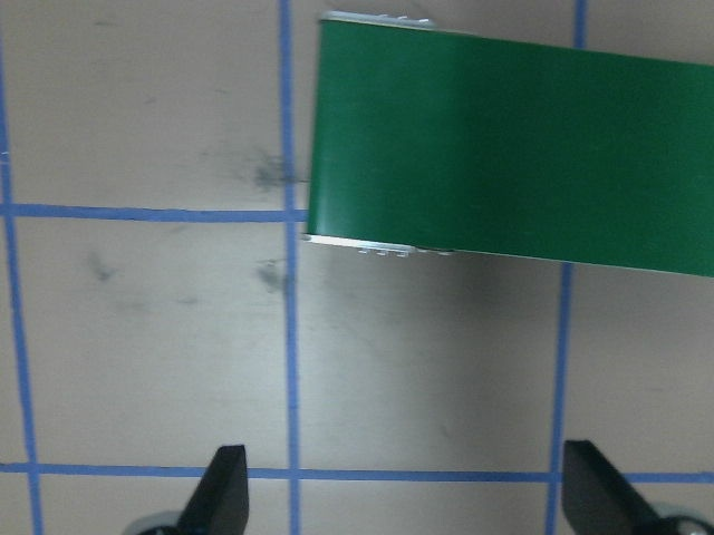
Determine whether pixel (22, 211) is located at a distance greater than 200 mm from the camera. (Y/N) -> Y
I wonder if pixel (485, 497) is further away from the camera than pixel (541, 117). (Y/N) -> Y
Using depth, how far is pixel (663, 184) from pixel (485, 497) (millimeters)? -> around 316 mm
